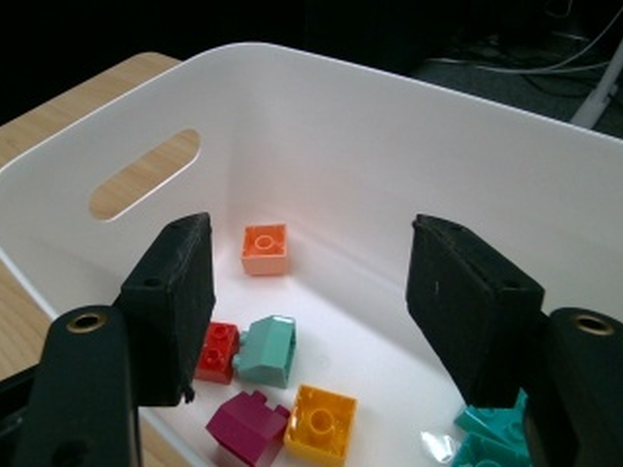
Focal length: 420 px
**Question:** Find the distance between point (220, 72) and the camera.
A) 25.3 cm
B) 15.1 cm
**Answer:** A

**Question:** Tell me the distance from the viewpoint to point (526, 322).
A) 13.2 cm
B) 7.5 cm
C) 4.2 cm
D) 23.2 cm
**Answer:** B

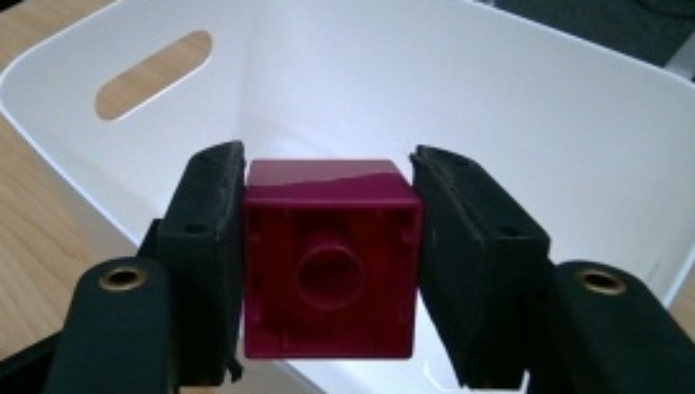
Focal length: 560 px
**Question:** Find the distance between point (276, 59) and the camera.
A) 34.8 cm
B) 71.4 cm
C) 8.3 cm
D) 17.0 cm
**Answer:** A

**Question:** Tell me the distance from the viewpoint to point (258, 204).
A) 9.0 cm
B) 4.3 cm
**Answer:** A

